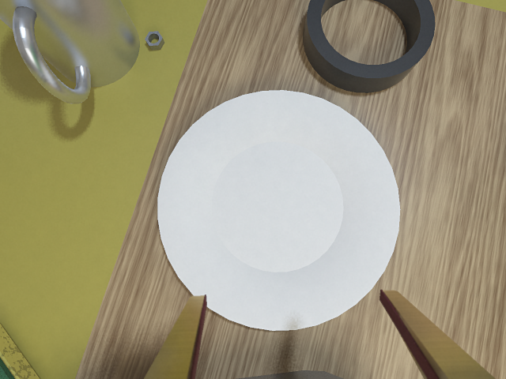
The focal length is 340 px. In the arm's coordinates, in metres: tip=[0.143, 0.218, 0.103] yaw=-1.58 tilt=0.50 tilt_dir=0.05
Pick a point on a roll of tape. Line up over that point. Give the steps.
Roll of tape: at (364, 75)
Spot straight below the gripper: (275, 272)
Offset right in the picture ≈ 0.070 m
Offset up in the picture ≈ 0.143 m
Picture right, in the arm's axes = (cos(yaw), sin(yaw)) = (cos(-1.58), sin(-1.58)) = (-0.009, -1.000)
Picture up, in the arm's axes = (-sin(yaw), cos(yaw)) = (1.000, -0.009)
Move = offset right × picture right + offset up × picture up = 0.070 × (-0.009, -1.000) + 0.143 × (1.000, -0.009) = (0.142, -0.071) m
New position = tip + move = (0.143, 0.218) + (0.142, -0.071) = (0.285, 0.147) m
Distance to move = √(0.142² + (-0.071)²) = 0.159 m
Lined up before moving (within 0.02 m)? 0.159 ≥ 0.02, so no
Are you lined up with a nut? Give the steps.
Nut: at (152, 36)
Spot straight below the gripper: (275, 272)
Offset right in the picture ≈ -0.096 m
Offset up in the picture ≈ 0.194 m
Picture right, in the arm's axes = (cos(yaw), sin(yaw)) = (cos(-1.58), sin(-1.58)) = (-0.009, -1.000)
Picture up, in the arm's axes = (-sin(yaw), cos(yaw)) = (1.000, -0.009)
Move = offset right × picture right + offset up × picture up = -0.096 × (-0.009, -1.000) + 0.194 × (1.000, -0.009) = (0.195, 0.094) m
New position = tip + move = (0.143, 0.218) + (0.195, 0.094) = (0.338, 0.312) m
Distance to move = √(0.195² + 0.094²) = 0.216 m
Lined up (within 0.02 m)? 0.216 ≥ 0.02, so no
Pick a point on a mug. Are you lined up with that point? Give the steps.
Mug: at (73, 42)
Spot straight below the gripper: (275, 272)
Offset right in the picture ≈ -0.131 m
Offset up in the picture ≈ 0.155 m
Picture right, in the arm's axes = (cos(yaw), sin(yaw)) = (cos(-1.58), sin(-1.58)) = (-0.009, -1.000)
Picture up, in the arm's axes = (-sin(yaw), cos(yaw)) = (1.000, -0.009)
Move = offset right × picture right + offset up × picture up = -0.131 × (-0.009, -1.000) + 0.155 × (1.000, -0.009) = (0.156, 0.130) m
New position = tip + move = (0.143, 0.218) + (0.156, 0.130) = (0.299, 0.348) m
Distance to move = √(0.156² + 0.130²) = 0.203 m
Lined up (within 0.02 m)? 0.203 ≥ 0.02, so no
